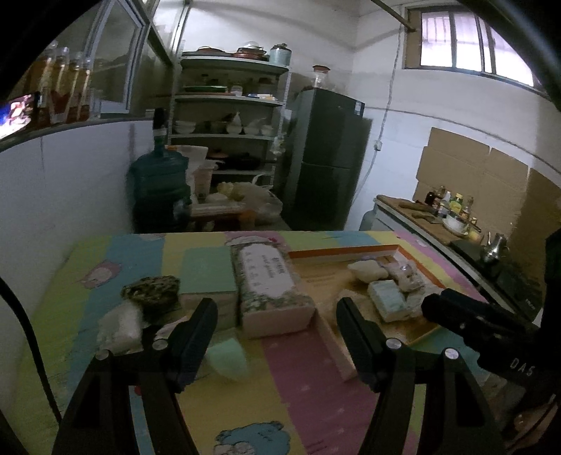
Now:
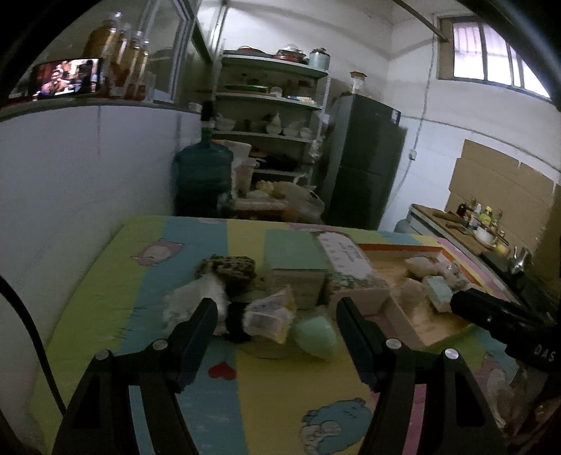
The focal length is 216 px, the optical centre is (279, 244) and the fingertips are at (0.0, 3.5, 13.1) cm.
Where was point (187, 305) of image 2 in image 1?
[111, 329]
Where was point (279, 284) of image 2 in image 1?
[190, 307]
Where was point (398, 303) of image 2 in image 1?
[326, 318]
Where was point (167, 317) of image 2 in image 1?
[99, 340]
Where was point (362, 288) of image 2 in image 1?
[276, 309]
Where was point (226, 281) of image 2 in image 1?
[143, 305]
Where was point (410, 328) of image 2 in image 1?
[336, 346]
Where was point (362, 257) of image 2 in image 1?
[285, 271]
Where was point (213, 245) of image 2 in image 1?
[149, 264]
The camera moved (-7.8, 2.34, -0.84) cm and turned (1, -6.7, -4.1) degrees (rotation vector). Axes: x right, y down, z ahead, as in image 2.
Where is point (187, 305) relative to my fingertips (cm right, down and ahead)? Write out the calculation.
Same point in image 1: (111, 329)
Lens distortion: too large to triangulate
Depth ≈ 19.6 cm
Right of the camera ≈ -9.2 cm
Down from the camera ≈ 6.1 cm
From the fingertips = (right, down, depth) - fingertips = (-9.2, 6.1, 19.6) - (0.0, 3.5, 13.1) = (-9.2, 2.6, 6.5) cm
Between the fingers? no
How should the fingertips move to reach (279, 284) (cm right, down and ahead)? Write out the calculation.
Same point in image 1: (190, 307)
Lens distortion: too large to triangulate
Depth ≈ 23.8 cm
Right of the camera = (x - centre x) × depth / focal length = (279 - 279) × 23.8 / 216 = 0.0 cm
Down from the camera = (y - centre y) × depth / focal length = (284 - 244) × 23.8 / 216 = 4.4 cm
From the fingertips = (right, down, depth) - fingertips = (0.0, 4.4, 23.8) - (0.0, 3.5, 13.1) = (0.0, 0.9, 10.7) cm
Between the fingers? no
